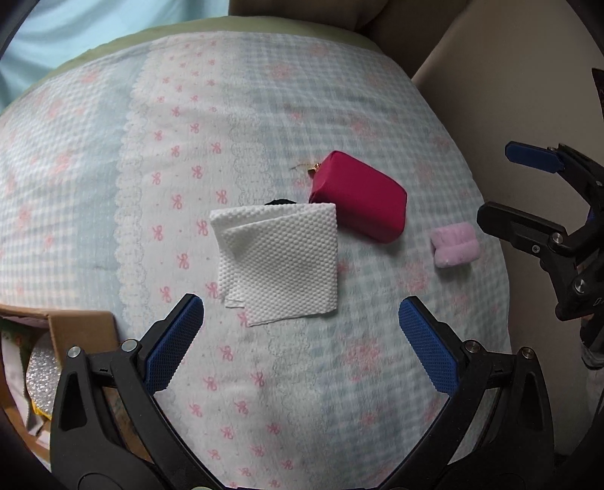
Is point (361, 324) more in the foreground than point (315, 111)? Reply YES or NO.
YES.
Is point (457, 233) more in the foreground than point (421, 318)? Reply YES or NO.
NO.
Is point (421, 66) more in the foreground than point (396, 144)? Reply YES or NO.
NO.
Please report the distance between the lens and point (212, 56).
28cm.
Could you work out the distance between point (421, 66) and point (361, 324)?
73cm.
